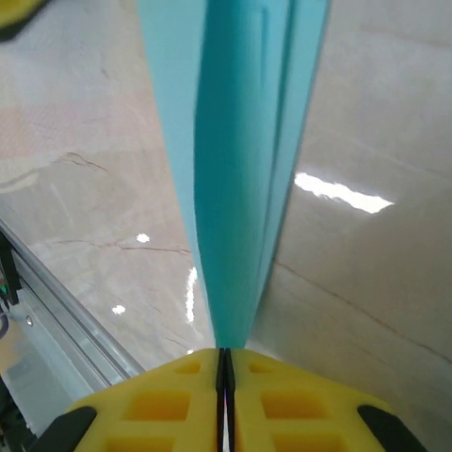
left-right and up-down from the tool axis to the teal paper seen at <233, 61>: right 0.1 centimeters / up 7.0 centimeters
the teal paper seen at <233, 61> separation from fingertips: 7.1 centimeters
